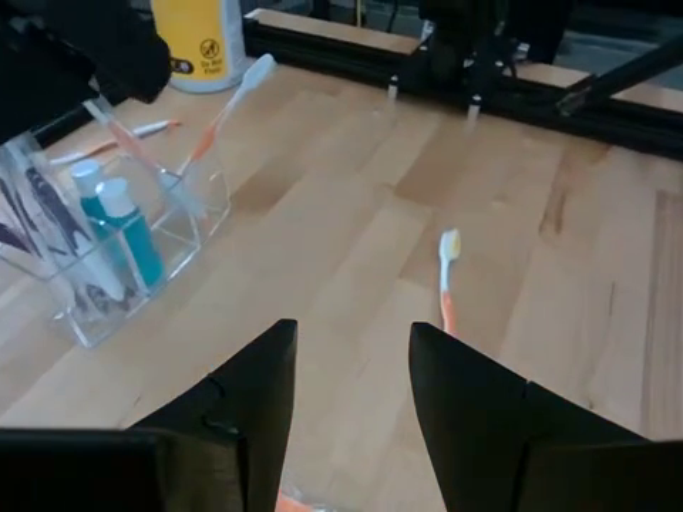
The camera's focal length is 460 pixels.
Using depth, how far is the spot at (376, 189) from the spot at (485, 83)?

approximately 0.226 meters

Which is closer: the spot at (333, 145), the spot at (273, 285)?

the spot at (273, 285)

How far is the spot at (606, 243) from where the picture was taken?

approximately 0.437 meters

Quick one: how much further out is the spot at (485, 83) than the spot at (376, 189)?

approximately 0.102 meters

